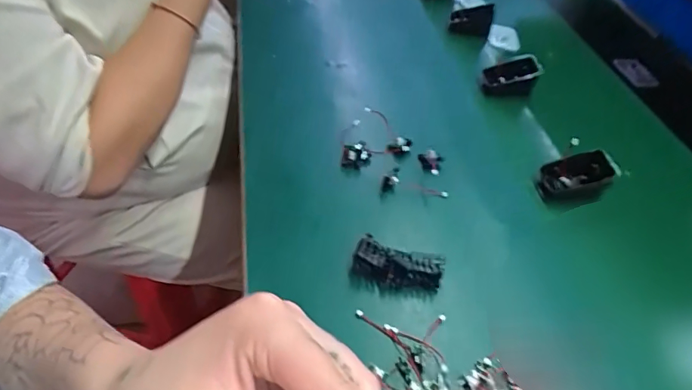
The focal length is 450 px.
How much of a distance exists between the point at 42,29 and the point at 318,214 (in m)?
0.783

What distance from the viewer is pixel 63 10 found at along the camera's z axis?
1.402 ft

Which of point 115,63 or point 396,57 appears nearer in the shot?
point 115,63

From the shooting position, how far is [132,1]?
0.468 meters

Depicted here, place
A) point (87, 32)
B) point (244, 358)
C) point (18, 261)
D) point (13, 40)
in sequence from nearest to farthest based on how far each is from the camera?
point (244, 358) → point (18, 261) → point (13, 40) → point (87, 32)

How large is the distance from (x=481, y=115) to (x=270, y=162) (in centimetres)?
62.3

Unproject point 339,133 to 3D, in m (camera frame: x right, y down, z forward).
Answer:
(-0.012, -0.113, 0.833)

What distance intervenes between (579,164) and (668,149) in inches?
4.67

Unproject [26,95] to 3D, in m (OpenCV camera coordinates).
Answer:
(-0.265, -0.082, 0.377)

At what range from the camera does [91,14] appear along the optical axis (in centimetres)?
44.5

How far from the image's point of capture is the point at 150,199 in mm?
604

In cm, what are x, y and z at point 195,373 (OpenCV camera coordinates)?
(-5.7, 6.7, 17.1)

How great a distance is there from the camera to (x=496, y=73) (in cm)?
62.8

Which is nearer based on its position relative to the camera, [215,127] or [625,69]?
[215,127]

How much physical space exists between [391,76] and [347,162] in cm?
32.5

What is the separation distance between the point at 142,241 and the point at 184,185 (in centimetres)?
9.9

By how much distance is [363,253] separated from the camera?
389mm

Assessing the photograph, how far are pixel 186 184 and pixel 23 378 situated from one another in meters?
0.374

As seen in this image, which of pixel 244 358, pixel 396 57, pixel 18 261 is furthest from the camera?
pixel 396 57

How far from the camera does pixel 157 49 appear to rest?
462 millimetres

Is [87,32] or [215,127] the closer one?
[87,32]

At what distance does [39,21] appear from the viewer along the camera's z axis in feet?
1.281

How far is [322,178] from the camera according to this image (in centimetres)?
102.5
